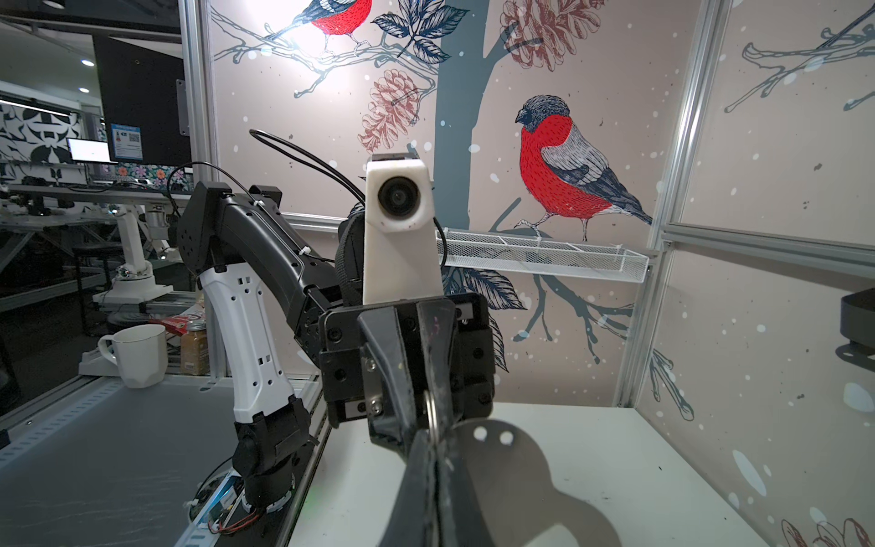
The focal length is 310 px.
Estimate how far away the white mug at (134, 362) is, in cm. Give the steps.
Physical span ≈ 12.2 cm
Edges: (130, 327), (137, 387)
Span in pixels = sqrt((137 - 130)^2 + (387 - 327)^2) = 60 px
Distance from the camera = focal length * physical span / span in pixels = 310 * 12.2 / 60 = 63.0 cm
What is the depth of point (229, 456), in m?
0.525
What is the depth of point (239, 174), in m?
0.676
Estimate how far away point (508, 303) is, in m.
0.767
